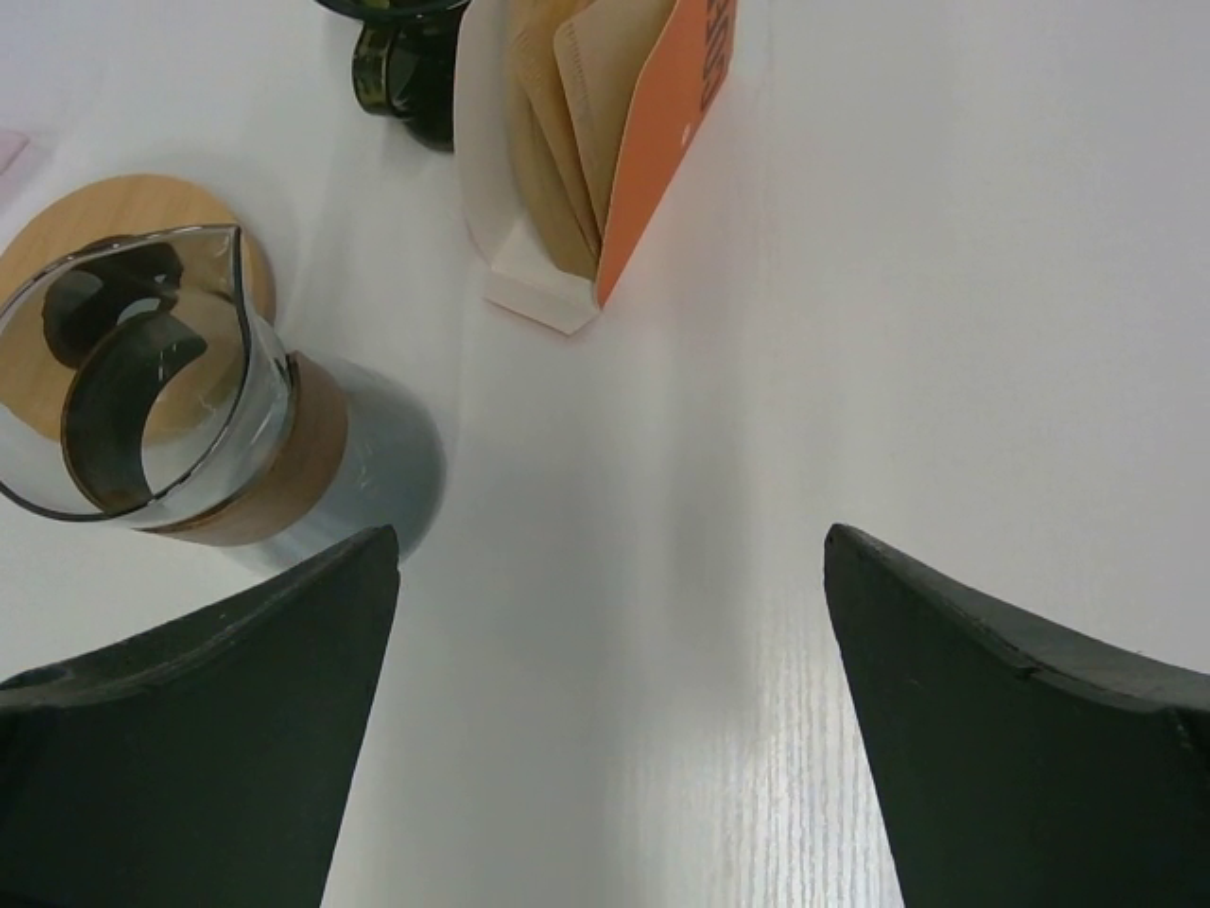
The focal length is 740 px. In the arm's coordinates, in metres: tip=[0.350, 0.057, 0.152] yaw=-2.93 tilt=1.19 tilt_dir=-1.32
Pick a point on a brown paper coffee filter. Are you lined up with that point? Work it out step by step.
Brown paper coffee filter: pixel (602, 46)
Going straight down, the gripper lands at: (646, 608)
Gap right in the image ≈ -0.005 m
Gap up in the image ≈ 0.154 m
Image right, in the arm's axes = (cos(yaw), sin(yaw)) = (cos(-2.93), sin(-2.93)) = (-0.978, -0.210)
Image up, in the arm's axes = (-sin(yaw), cos(yaw)) = (0.210, -0.978)
Move = gap right · image right + gap up · image up = -0.005 · (-0.978, -0.210) + 0.154 · (0.210, -0.978) = (0.037, -0.150) m
Goal = tip + move = (0.350, 0.057) + (0.037, -0.150) = (0.387, -0.093) m
Length of the move = √(0.037² + (-0.150)²) = 0.154 m
Lined up (within 0.02 m)? 0.154 ≥ 0.02, so no
